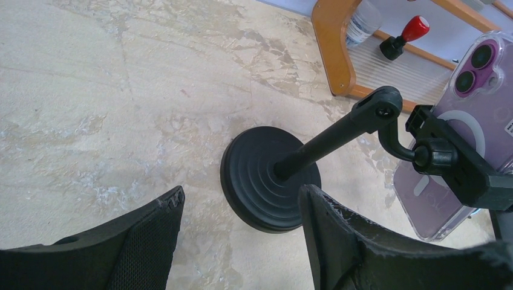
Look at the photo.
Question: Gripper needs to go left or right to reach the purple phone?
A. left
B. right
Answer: B

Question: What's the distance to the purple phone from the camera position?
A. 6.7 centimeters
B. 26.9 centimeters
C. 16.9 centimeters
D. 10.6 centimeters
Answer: C

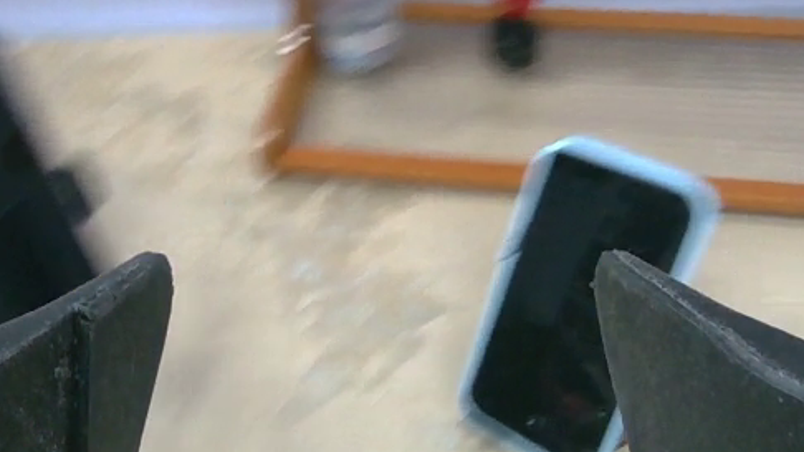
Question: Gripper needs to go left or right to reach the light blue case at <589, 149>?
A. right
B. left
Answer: A

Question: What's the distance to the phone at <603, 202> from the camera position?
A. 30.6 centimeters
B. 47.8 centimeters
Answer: A

